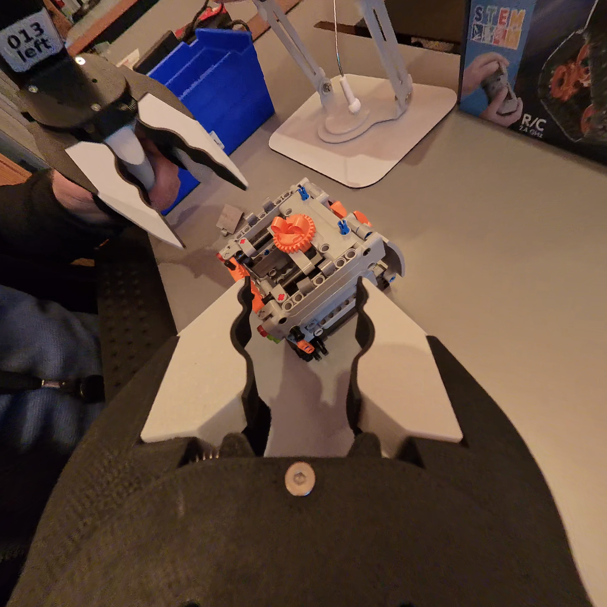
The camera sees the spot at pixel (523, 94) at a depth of 224 millimeters.
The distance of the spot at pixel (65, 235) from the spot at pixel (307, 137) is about 343 millimeters.
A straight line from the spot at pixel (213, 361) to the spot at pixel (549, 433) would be 206 millimeters long.
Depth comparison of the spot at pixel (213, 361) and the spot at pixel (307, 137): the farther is the spot at pixel (307, 137).
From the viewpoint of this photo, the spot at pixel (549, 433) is 157 millimeters away.
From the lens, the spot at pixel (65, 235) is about 312 millimeters away.
